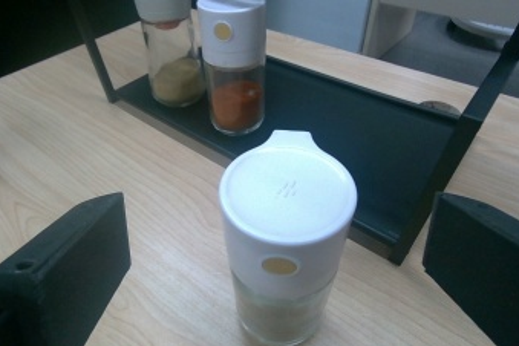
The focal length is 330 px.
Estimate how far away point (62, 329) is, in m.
0.06
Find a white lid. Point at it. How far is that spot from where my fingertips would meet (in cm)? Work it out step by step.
Where the fingertips would meet: pixel (273, 203), depth ≈ 11.2 cm
White lid: pixel (287, 187), depth ≈ 16.0 cm
Forward = object depth - fingertip depth = 16.0 - 11.2 = 4.8 cm
Right of the fingertips ≈ 1.0 cm
Down from the fingertips ≈ -0.5 cm
Distance = √(forward² + right² + down²) = √(4.8² + 1.0² + (-0.5)²) = 4.9 cm
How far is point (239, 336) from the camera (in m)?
0.24
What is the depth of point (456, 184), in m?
0.34
